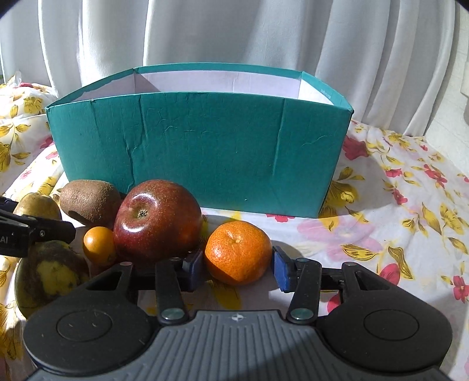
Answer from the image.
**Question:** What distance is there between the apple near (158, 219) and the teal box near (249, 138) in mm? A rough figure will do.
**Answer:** ~85mm.

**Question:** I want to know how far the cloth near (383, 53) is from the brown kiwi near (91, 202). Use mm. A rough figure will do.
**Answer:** ~564mm.

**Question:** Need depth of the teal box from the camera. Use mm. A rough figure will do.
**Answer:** ~155mm.

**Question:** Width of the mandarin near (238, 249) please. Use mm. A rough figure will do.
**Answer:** ~39mm.

